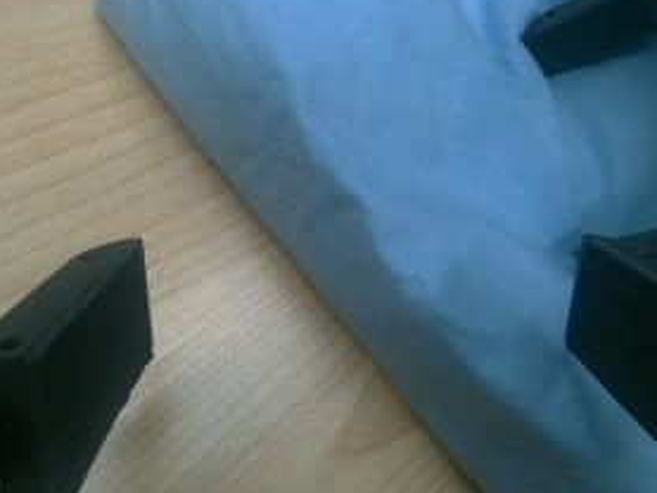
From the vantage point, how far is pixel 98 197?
0.456ft

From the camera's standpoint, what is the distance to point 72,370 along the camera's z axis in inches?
2.67

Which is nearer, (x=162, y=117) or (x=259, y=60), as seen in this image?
(x=259, y=60)

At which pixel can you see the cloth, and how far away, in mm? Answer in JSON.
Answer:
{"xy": [373, 148], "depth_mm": 116}

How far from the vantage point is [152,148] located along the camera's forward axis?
150 mm

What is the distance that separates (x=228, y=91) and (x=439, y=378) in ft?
0.298

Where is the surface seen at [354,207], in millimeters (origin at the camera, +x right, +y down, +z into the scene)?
(5, -8, 107)

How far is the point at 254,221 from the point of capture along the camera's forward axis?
146mm

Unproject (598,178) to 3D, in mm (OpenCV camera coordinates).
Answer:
(88, -22, 171)

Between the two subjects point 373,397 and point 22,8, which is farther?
point 22,8

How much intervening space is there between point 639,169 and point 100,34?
0.610 feet

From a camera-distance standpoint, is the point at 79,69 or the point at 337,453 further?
the point at 79,69

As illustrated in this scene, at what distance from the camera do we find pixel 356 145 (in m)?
0.114

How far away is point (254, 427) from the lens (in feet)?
0.396

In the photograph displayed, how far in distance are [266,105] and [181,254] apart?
1.80 inches

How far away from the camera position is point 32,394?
6.0 cm

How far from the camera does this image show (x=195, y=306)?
0.131 m

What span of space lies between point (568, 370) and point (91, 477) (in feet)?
0.327
